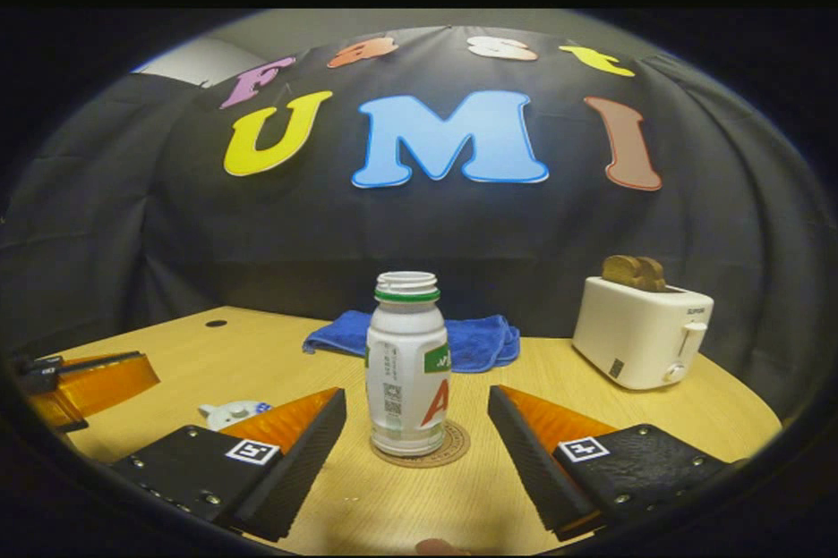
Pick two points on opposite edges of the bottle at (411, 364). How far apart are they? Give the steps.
Actual size ~ 6.1 cm
Edge pixels: (365, 364), (450, 364)
Size in pixels = 450 - 365 = 85 px
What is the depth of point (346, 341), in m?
0.43
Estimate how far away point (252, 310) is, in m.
0.65
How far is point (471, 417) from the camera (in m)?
0.27
